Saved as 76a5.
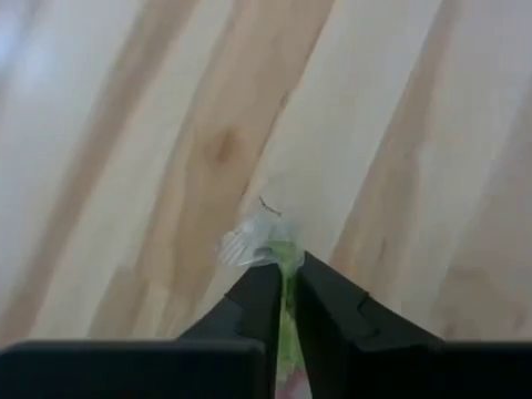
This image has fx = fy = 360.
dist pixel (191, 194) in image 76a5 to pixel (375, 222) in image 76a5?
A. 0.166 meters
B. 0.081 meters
B
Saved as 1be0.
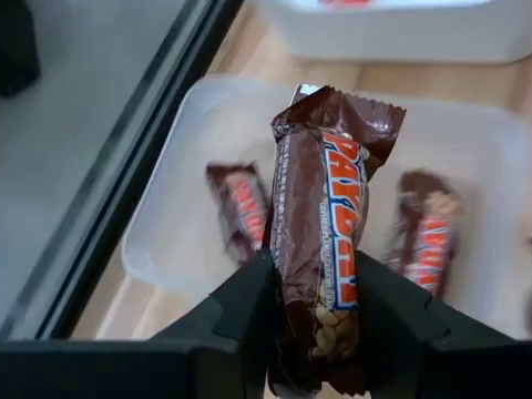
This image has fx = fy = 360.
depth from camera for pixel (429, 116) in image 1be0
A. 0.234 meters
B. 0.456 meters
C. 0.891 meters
A
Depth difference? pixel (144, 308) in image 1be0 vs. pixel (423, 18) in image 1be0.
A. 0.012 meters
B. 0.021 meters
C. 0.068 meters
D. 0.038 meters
C
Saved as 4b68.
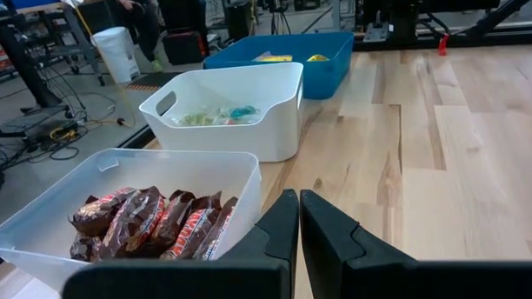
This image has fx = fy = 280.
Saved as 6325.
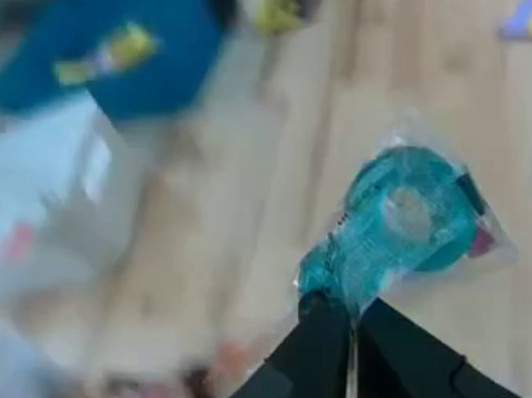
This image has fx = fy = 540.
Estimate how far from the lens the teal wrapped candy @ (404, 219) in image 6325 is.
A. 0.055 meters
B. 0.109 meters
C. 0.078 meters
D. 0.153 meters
B
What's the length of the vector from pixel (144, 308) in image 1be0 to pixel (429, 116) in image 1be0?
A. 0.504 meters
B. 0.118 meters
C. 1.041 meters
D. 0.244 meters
D
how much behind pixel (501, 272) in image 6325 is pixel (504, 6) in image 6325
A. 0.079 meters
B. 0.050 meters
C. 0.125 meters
C
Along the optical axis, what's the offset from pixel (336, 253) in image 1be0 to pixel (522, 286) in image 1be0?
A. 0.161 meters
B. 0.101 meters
B
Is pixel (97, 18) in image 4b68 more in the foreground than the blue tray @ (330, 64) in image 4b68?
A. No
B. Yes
A
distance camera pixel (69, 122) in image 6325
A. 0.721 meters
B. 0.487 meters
B
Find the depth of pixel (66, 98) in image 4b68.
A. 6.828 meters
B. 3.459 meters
B
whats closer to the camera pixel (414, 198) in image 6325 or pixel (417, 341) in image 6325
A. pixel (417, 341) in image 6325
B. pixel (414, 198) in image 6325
A
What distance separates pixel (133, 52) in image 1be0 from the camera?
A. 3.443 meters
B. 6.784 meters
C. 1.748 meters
C
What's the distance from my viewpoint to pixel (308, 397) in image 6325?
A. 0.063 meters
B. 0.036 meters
A
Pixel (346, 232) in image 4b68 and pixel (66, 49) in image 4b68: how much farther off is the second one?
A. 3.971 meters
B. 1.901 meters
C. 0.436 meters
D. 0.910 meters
A
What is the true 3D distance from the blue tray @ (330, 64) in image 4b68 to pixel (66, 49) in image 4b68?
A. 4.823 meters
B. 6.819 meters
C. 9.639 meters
A
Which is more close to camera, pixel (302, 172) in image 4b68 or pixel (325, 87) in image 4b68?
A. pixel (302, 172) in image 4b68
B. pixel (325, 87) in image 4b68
A
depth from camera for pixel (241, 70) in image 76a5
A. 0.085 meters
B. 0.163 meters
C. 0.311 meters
B
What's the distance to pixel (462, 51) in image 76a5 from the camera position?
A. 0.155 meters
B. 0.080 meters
A
